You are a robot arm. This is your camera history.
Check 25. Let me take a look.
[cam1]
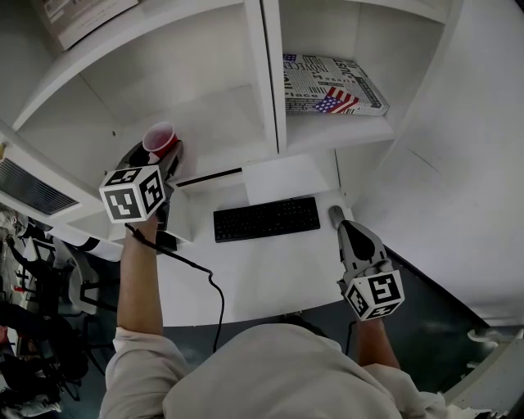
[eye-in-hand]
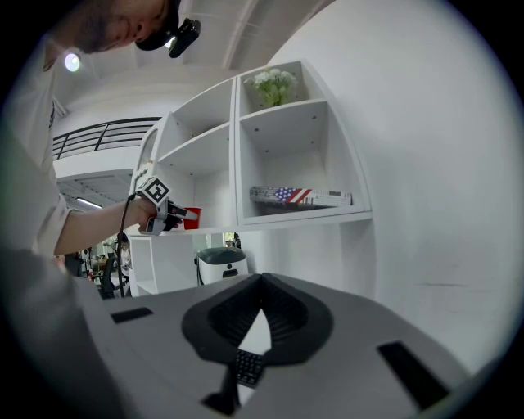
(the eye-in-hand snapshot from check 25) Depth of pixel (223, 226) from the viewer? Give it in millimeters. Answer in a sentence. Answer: The range from the camera to pixel (223, 226) is 286 millimeters.
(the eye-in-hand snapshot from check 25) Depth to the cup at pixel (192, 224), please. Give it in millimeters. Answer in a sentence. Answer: The depth of the cup at pixel (192, 224) is 377 millimeters.
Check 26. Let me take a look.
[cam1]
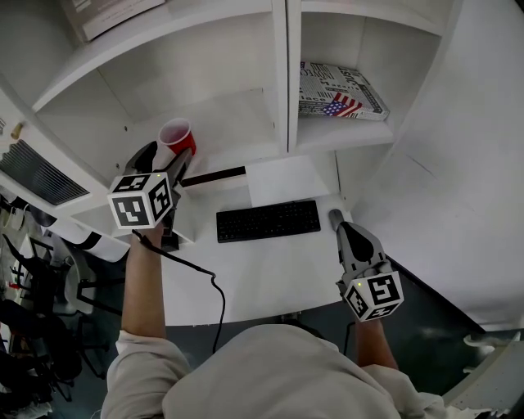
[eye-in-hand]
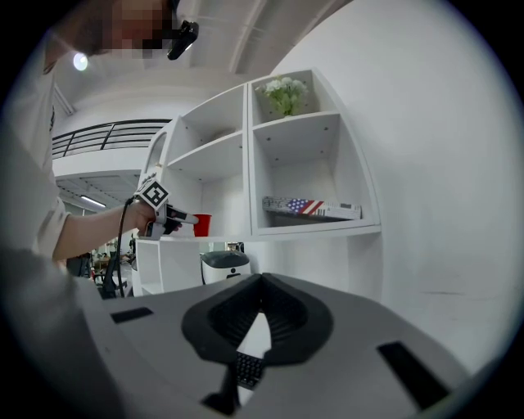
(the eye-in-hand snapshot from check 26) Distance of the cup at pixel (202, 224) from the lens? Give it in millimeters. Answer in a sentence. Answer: The cup at pixel (202, 224) is at a depth of 394 millimeters.
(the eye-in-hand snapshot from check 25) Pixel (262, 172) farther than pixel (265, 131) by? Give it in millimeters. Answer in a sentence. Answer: The front-to-back separation from pixel (265, 131) back to pixel (262, 172) is 119 millimeters.
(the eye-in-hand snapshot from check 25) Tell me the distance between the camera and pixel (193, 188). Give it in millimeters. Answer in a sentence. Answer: Looking through the camera, pixel (193, 188) is about 644 millimeters away.
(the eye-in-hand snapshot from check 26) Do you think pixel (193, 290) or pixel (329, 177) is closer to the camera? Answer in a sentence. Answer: Between pixel (193, 290) and pixel (329, 177), the one that comes first in depth is pixel (193, 290).
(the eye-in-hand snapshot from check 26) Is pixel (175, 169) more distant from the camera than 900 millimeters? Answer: No.
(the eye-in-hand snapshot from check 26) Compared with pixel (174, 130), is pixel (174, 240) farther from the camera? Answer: No.
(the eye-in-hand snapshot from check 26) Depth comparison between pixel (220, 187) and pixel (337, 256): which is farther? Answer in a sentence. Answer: Between pixel (220, 187) and pixel (337, 256), the one lying at greater depth is pixel (220, 187).
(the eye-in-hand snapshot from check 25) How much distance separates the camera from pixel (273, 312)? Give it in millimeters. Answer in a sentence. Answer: Pixel (273, 312) is at a depth of 84 millimeters.
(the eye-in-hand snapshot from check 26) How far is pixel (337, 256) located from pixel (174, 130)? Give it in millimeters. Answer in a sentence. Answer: A straight line from pixel (337, 256) to pixel (174, 130) would be 998 millimeters long.
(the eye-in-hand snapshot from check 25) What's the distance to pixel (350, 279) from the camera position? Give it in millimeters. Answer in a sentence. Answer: The depth at pixel (350, 279) is 314 millimeters.
